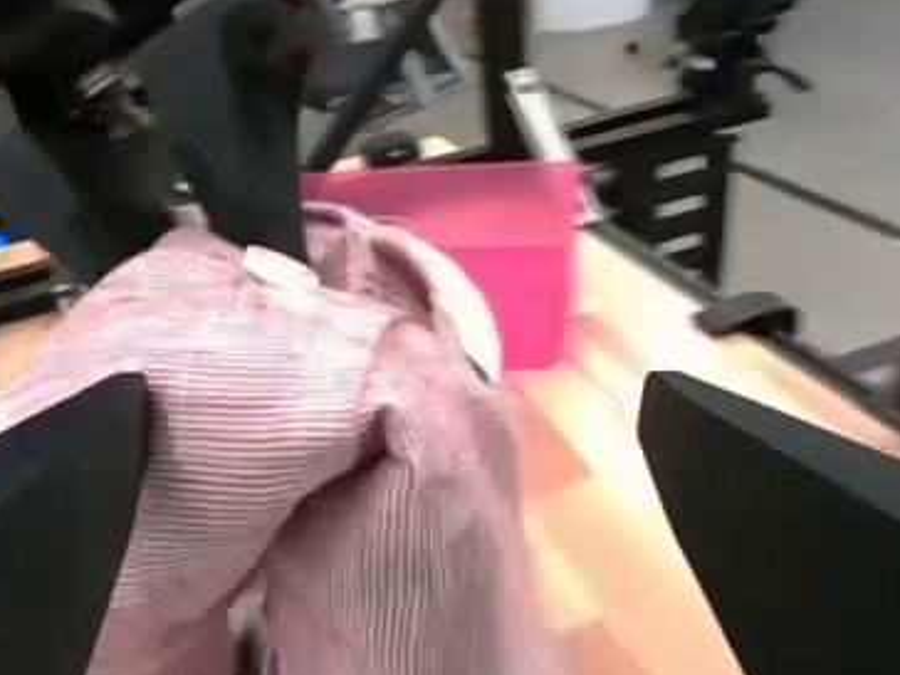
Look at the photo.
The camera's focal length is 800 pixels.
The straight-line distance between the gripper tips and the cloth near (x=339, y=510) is 2 cm.
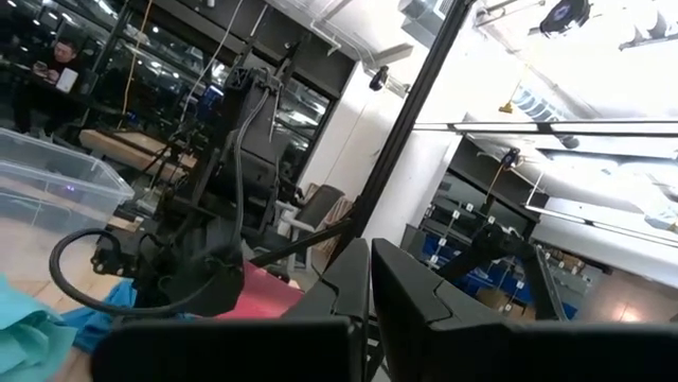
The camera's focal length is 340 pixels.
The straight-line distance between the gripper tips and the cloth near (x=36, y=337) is 38 cm.
